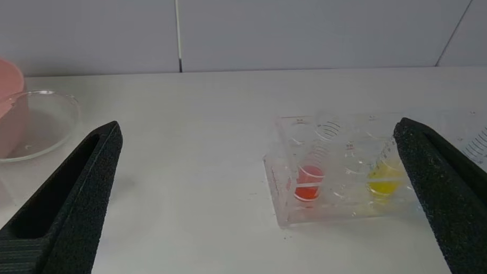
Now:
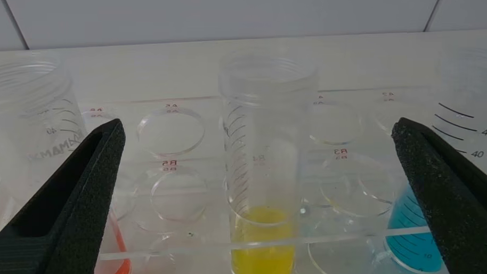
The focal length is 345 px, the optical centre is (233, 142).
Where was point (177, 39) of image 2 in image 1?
[271, 67]
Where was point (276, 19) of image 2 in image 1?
[335, 55]
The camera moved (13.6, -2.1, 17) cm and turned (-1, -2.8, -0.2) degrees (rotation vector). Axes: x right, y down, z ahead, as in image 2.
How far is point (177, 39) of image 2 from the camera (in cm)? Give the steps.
Same point in image 1: (271, 67)
Lens distortion: small
Without the rotation = (271, 67) rotated by (1, 2.8, 0.2) degrees = (289, 60)
Shift in x = 289 − 177 = 112 px
Pixels from centre = 289 − 233 = 56 px
Depth = (focal length × move right − pixels from centre × move ahead) / shift = (345 × 13.6 − 56 × 17) / 112 = (4692 − 952) / 112 = 3740 / 112 = 33.4 cm
